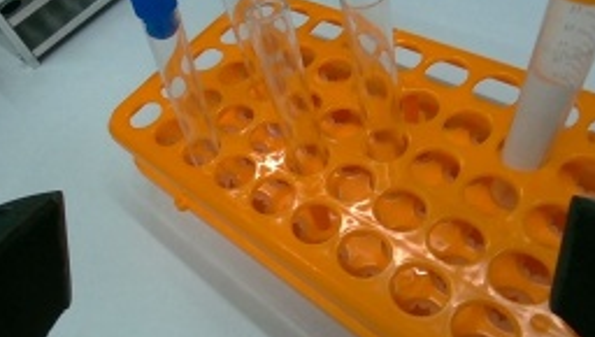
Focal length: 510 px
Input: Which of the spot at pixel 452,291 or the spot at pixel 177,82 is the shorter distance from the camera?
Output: The spot at pixel 452,291
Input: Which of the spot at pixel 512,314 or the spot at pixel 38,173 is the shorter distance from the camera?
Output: The spot at pixel 512,314
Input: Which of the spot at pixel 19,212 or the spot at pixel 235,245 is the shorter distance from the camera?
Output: The spot at pixel 19,212
